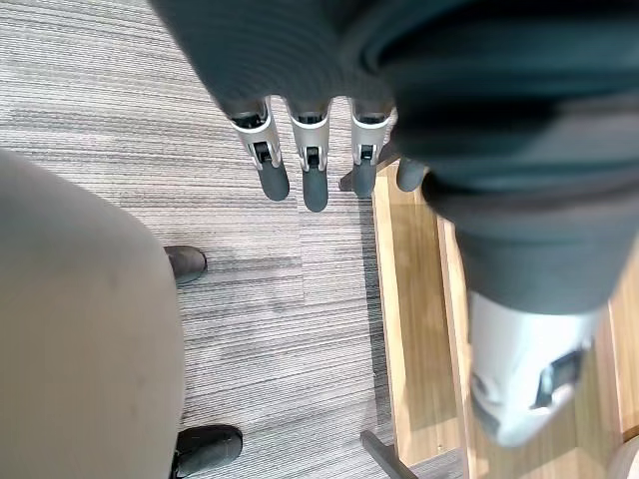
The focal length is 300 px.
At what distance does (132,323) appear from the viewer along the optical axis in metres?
0.141

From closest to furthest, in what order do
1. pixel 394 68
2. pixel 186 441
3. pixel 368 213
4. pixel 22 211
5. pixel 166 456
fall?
pixel 394 68, pixel 22 211, pixel 166 456, pixel 186 441, pixel 368 213

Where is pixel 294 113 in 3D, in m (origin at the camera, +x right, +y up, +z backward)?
(-0.011, 0.042, -0.094)

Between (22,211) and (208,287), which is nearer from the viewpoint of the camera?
(22,211)

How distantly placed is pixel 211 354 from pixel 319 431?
0.262m

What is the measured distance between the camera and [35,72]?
1.458 ft

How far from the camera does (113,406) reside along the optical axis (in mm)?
119

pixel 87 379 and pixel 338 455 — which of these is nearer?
pixel 87 379

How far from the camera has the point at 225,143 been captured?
547 mm

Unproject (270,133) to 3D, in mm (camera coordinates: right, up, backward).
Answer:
(-25, 48, -126)

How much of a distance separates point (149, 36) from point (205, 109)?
0.141m

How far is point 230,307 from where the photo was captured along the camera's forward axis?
1.763 ft

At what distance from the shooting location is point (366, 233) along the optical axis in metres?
0.653

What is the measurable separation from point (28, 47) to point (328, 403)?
2.547 feet

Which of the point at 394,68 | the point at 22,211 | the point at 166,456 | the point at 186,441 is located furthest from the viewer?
the point at 186,441

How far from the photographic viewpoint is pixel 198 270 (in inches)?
19.61

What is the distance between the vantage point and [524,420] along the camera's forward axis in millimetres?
87

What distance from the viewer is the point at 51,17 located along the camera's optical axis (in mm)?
454

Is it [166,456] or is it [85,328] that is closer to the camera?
[85,328]

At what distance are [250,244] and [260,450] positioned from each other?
1.224 feet

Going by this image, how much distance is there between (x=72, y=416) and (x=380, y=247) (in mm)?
487

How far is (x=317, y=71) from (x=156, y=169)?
1.750ft

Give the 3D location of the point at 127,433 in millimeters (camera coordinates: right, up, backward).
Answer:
(-83, -76, -123)
